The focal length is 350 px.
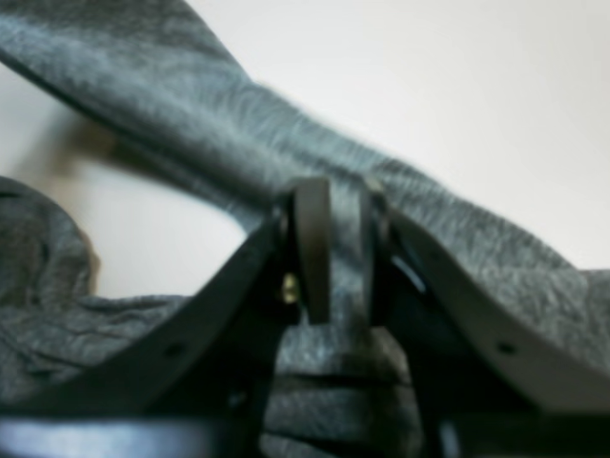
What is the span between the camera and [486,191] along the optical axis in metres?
0.150

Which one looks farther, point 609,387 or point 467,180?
point 467,180

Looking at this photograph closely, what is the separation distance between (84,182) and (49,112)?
0.074m

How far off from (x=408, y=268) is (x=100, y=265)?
18.2 centimetres

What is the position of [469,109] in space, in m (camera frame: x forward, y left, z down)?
(0.166, -0.083, -0.060)

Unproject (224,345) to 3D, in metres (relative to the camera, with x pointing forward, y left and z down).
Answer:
(0.063, 0.014, 0.020)

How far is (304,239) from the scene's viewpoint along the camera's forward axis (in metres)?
0.094

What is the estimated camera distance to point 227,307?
69mm

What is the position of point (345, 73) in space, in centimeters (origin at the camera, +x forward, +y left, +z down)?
(19.8, -2.4, -8.9)

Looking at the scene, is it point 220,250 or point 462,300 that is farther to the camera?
point 220,250

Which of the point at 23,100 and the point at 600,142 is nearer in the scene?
the point at 600,142

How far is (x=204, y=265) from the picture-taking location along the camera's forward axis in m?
0.183

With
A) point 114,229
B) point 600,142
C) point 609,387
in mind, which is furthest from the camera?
point 114,229

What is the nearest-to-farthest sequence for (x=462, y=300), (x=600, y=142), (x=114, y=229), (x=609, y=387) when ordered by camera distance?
(x=609, y=387)
(x=462, y=300)
(x=600, y=142)
(x=114, y=229)

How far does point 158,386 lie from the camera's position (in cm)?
5.0

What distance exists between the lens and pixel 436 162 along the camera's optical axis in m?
0.161

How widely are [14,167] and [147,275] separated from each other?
139mm

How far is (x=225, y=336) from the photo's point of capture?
6.3 centimetres

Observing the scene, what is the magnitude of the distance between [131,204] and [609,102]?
0.253 metres

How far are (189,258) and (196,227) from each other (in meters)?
0.017

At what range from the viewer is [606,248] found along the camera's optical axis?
12.7 centimetres

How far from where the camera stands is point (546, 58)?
16.4cm
